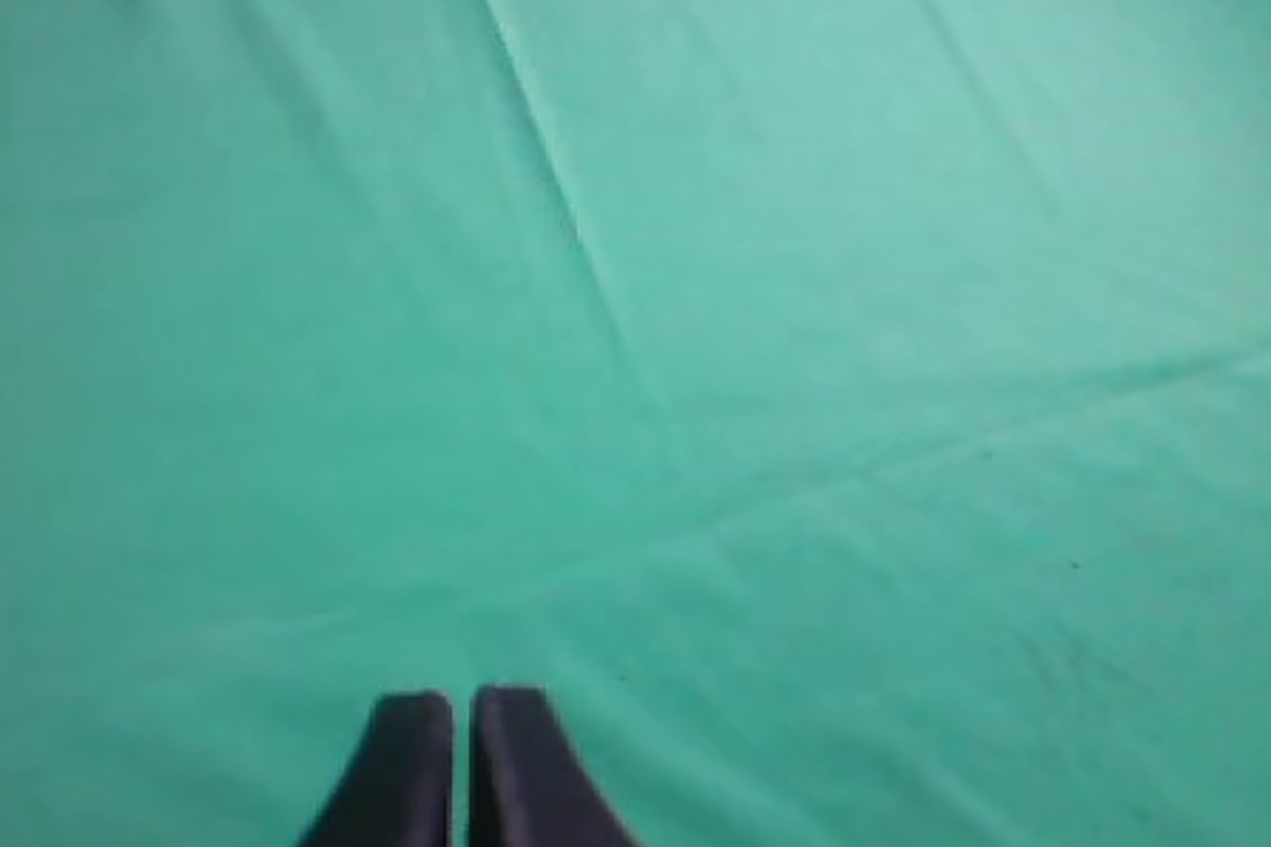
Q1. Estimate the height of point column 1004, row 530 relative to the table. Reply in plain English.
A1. Its height is 0 mm.

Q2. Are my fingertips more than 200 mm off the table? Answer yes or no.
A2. yes

